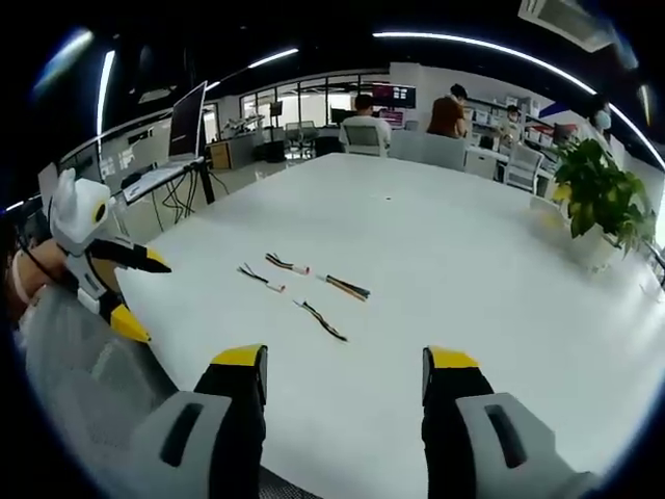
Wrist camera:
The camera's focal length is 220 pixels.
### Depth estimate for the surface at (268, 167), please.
About 416.2 cm from the camera.

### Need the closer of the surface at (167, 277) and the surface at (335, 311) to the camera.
That's the surface at (335, 311).

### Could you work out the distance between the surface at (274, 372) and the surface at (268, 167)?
The distance is about 462.7 cm.

